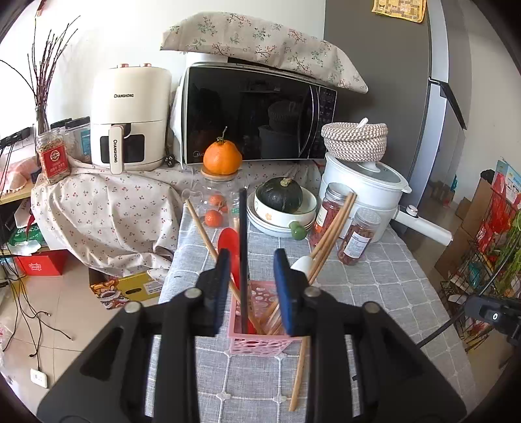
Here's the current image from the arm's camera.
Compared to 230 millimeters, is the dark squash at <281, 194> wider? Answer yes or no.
no
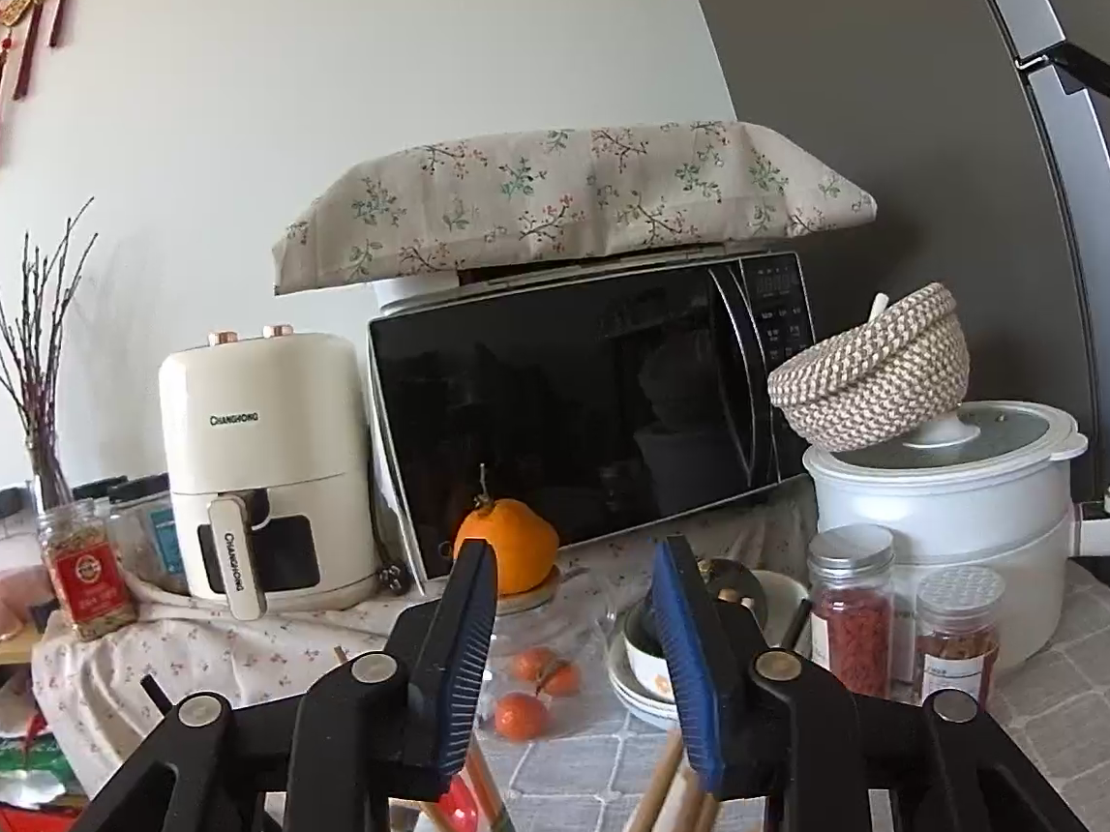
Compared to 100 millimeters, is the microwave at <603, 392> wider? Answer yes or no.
yes
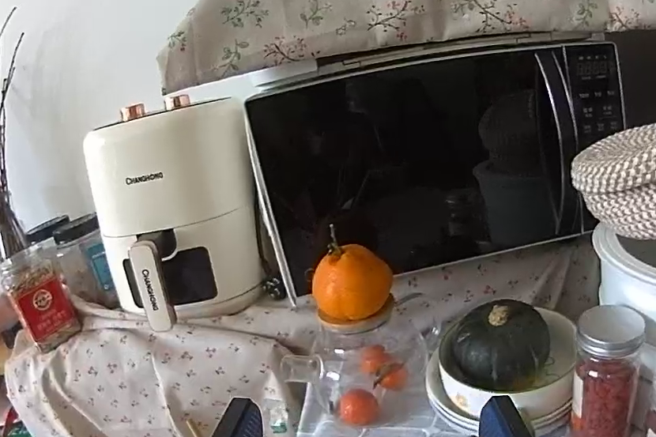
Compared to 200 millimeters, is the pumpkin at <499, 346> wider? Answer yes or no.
no
